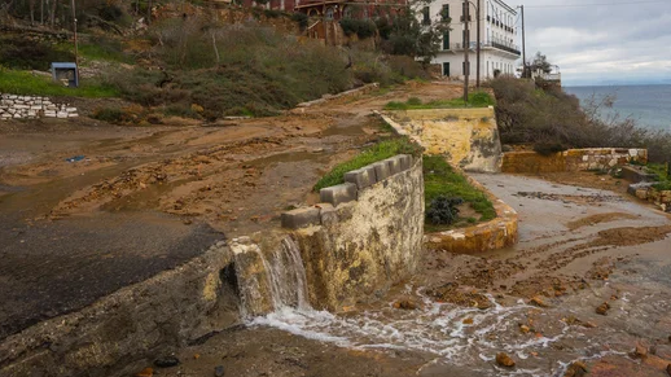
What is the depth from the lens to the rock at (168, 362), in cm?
388.7
